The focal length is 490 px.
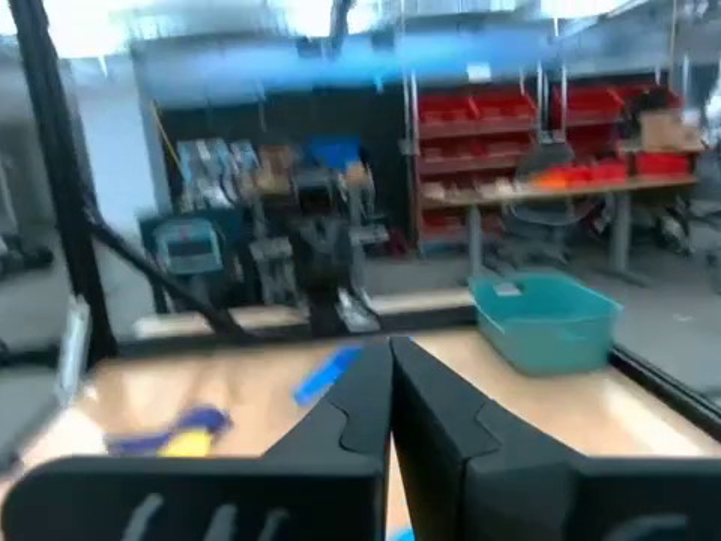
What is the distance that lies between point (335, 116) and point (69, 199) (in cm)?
311.8

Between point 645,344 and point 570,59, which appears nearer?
point 645,344

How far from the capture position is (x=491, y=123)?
3729mm

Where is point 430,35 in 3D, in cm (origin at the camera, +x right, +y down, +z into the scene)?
(50.7, -171.4, 356.7)

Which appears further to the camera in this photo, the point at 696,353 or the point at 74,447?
the point at 696,353

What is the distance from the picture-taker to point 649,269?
355.5cm

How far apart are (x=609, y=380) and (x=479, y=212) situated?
122.02 inches

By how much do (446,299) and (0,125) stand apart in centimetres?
381.1

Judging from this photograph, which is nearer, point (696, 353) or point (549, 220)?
point (696, 353)

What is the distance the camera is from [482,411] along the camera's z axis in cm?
7.0

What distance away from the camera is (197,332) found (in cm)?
74.7

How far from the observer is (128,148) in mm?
3600

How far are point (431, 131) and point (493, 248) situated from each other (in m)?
1.010

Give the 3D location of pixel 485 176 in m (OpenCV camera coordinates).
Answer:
(0.944, -0.710, 3.723)

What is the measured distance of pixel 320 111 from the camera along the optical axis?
3.590 m

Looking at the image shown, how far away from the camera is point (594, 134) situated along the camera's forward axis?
383.2 cm

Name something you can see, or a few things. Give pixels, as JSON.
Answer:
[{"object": "basket", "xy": [546, 319]}]

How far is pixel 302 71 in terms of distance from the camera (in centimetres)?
348.9
